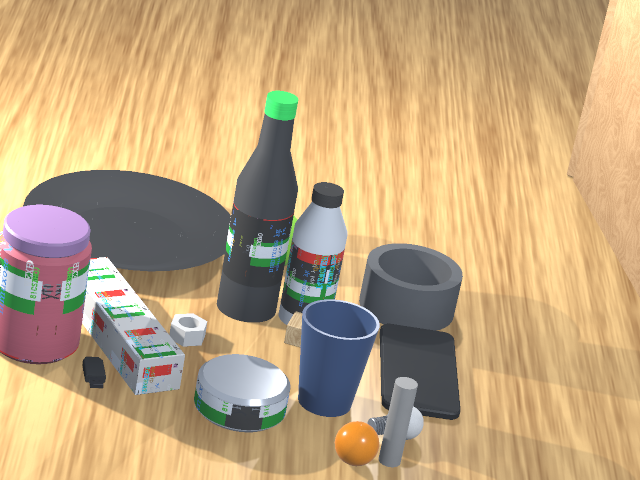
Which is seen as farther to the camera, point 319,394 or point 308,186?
point 308,186

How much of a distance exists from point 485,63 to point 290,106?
853mm

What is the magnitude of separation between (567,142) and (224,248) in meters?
0.620

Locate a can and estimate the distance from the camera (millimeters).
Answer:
[242, 393], 1834 millimeters

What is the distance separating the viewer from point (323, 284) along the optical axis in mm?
2001

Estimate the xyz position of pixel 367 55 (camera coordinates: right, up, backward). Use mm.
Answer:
(62, 243, -2694)

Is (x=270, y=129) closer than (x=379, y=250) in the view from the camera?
Yes

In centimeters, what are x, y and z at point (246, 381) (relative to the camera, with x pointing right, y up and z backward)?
(-6.7, -12.8, -185.3)

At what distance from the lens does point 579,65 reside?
2791 mm

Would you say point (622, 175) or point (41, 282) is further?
point (622, 175)

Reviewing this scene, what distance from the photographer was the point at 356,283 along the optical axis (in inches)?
83.82

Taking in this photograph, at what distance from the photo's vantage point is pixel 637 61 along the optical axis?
2.269 meters

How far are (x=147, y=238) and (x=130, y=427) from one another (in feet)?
1.163

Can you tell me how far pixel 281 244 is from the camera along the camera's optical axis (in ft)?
6.531

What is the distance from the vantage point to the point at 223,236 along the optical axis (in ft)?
6.990

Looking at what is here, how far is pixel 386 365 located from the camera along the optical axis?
197.4 cm

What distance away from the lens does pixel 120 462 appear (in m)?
1.768

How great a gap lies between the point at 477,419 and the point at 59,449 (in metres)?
0.406
